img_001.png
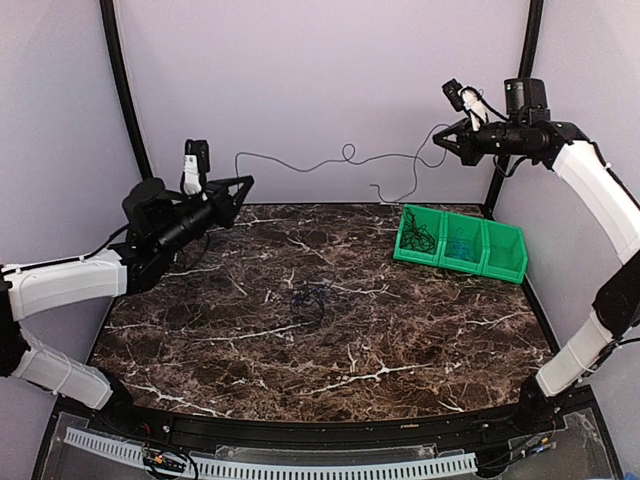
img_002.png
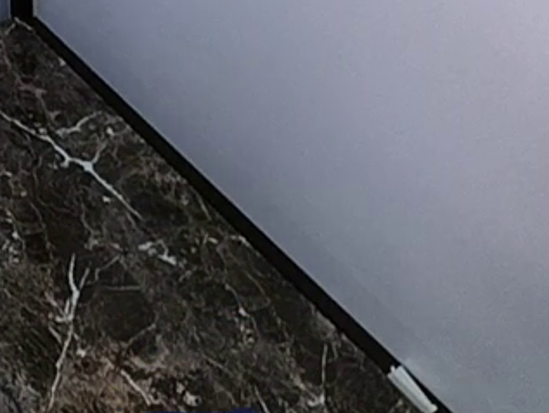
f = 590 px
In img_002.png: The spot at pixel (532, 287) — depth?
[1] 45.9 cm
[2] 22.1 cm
1
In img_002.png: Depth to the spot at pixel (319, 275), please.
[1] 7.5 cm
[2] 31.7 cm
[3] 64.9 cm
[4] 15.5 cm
3
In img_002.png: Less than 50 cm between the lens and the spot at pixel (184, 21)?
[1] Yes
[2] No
2
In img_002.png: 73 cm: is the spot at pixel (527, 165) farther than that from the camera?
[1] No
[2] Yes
1
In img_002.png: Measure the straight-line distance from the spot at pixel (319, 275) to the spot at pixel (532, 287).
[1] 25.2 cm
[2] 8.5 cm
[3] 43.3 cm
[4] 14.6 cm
1
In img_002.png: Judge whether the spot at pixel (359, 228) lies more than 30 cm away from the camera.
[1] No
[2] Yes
2
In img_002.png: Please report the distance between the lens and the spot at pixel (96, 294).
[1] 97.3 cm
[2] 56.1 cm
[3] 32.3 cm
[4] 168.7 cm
2
